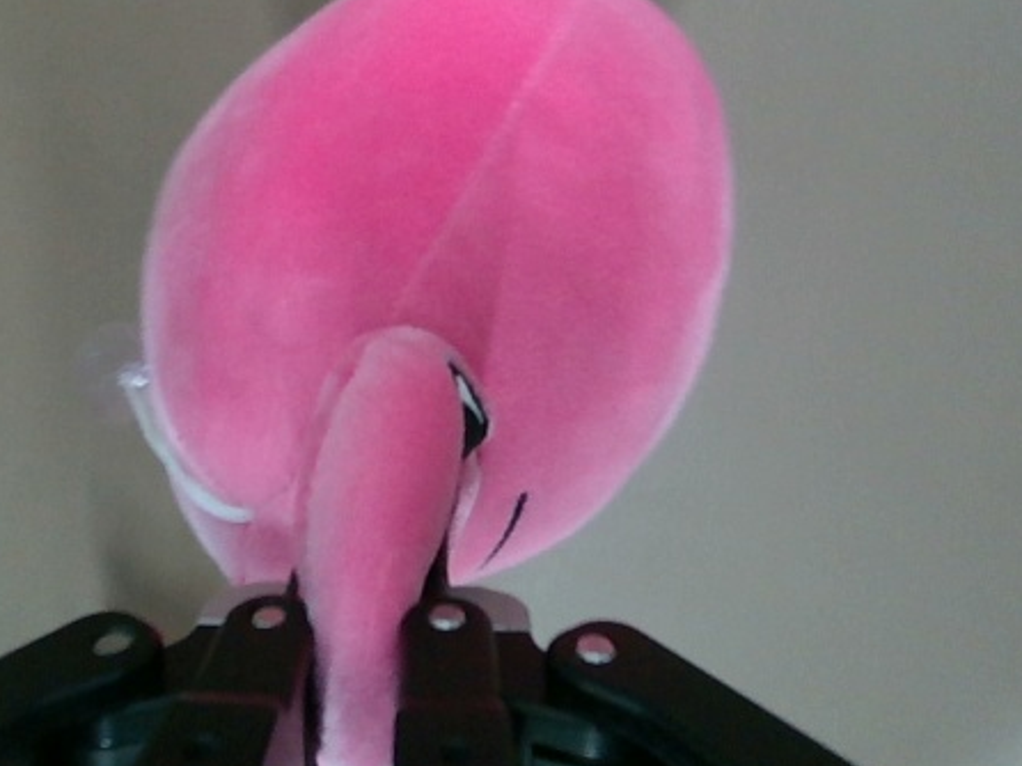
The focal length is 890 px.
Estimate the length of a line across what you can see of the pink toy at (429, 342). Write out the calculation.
Actual size ≈ 12.8 cm
Opposite edges: (188, 141), (612, 495)
Apparent size = sqrt((612 - 188)^2 + (495 - 141)^2) = 552 px
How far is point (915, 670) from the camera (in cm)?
44.2
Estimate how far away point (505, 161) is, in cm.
18.1
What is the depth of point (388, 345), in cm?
15.3
